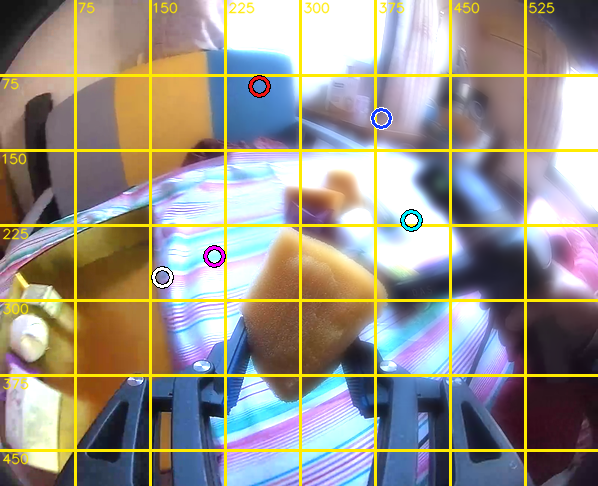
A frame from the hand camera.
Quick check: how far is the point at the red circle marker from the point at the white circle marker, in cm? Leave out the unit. 88.5
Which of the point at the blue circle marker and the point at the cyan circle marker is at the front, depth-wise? point at the cyan circle marker
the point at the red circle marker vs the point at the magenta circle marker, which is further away point at the red circle marker
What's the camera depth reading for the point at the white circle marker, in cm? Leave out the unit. 22.7
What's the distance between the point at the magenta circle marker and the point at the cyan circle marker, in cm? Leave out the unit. 32.8
